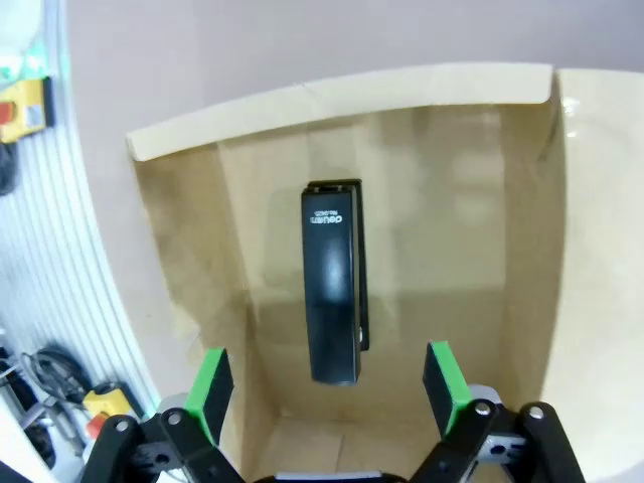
* **distance from the gadget at (331, 296) to the spot at (490, 184):** 11 centimeters
* **the box wall at (180, 252) depth from viewpoint:** 18 centimeters
* **the gadget at (331, 296) z-depth:** 20 centimeters
* **the spot at (301, 425) depth from viewpoint:** 28 centimeters
* **viewer distance to the spot at (102, 225):** 27 centimeters
* **depth difference (the spot at (93, 375) farther than the spot at (490, 184)):** 34 centimeters
* **Euclidean distance the spot at (301, 425) to the box wall at (180, 252):** 18 centimeters
* **camera depth of the spot at (331, 195):** 18 centimeters
